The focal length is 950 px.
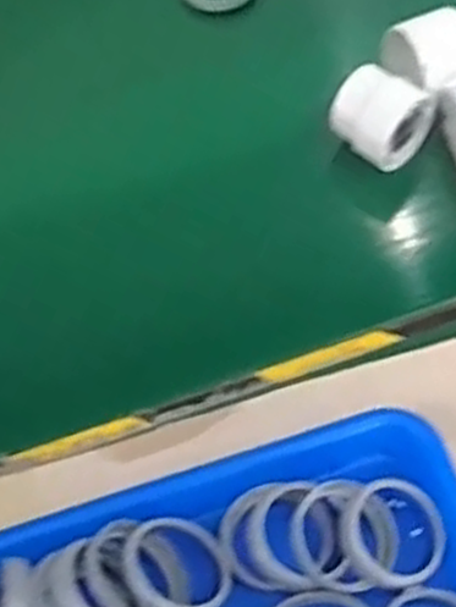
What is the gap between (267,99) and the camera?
73.5 centimetres

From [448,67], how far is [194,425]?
1.005 feet

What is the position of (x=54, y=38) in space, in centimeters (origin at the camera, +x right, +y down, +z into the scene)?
(-12.2, -18.6, 74.1)

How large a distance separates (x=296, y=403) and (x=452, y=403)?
0.305ft

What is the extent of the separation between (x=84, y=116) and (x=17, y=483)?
0.943ft

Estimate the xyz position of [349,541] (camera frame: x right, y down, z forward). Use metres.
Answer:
(0.064, 0.127, 0.492)

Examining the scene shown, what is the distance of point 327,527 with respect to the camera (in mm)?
503

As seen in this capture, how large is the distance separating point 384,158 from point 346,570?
0.971 feet

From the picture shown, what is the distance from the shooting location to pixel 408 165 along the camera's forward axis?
2.280 feet

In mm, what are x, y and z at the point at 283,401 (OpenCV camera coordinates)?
(33, 59, 568)

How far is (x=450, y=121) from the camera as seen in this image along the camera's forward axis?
0.677 meters

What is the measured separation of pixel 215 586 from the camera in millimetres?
494

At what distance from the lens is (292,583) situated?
0.490m

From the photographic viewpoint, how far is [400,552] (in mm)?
503

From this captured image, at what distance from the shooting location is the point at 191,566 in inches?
19.77

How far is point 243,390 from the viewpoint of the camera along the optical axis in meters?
0.579

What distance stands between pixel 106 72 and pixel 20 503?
33.6 centimetres
